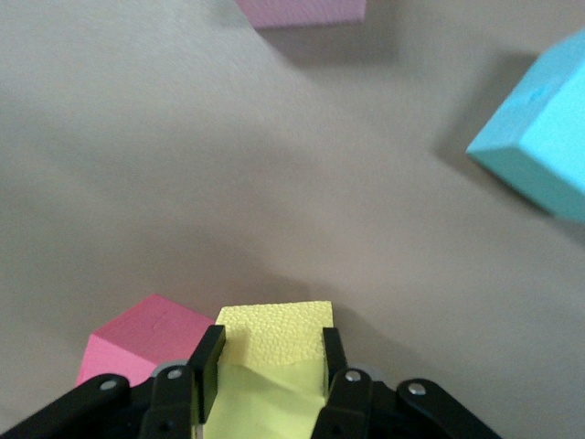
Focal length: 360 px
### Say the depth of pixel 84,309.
24 cm

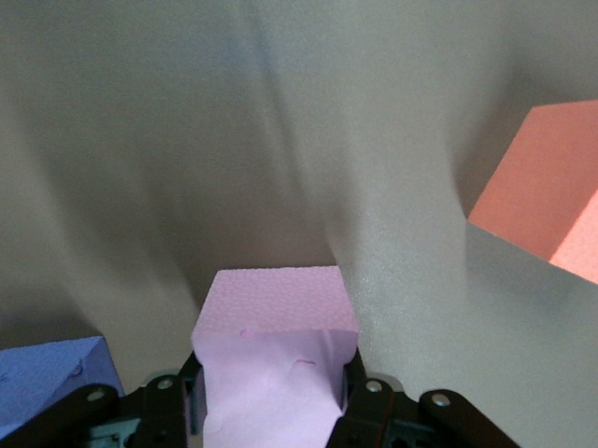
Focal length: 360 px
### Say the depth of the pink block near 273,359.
13 cm

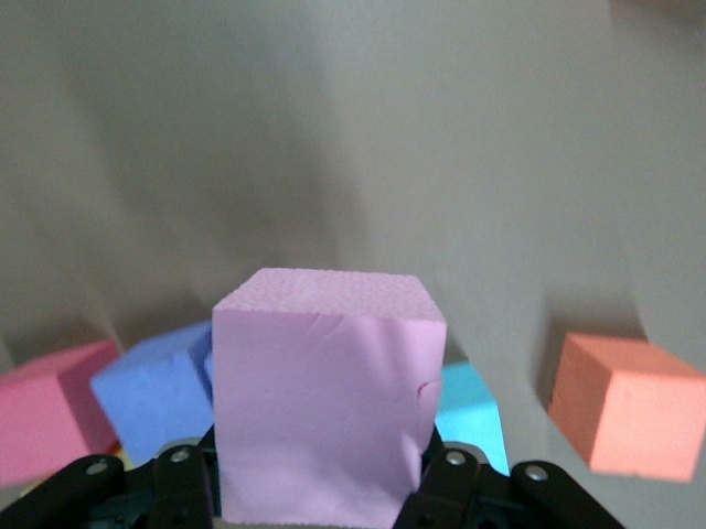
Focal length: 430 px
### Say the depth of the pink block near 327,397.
11 cm

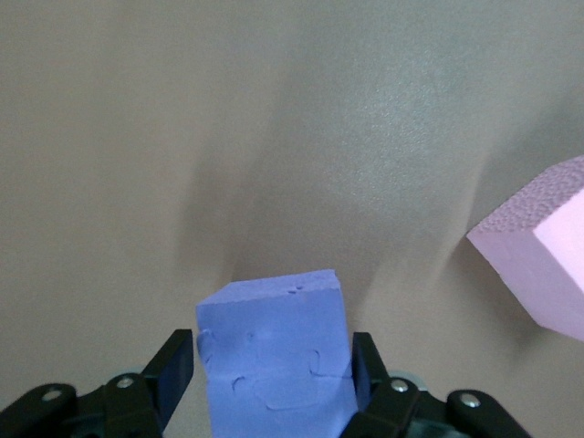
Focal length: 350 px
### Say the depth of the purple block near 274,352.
14 cm

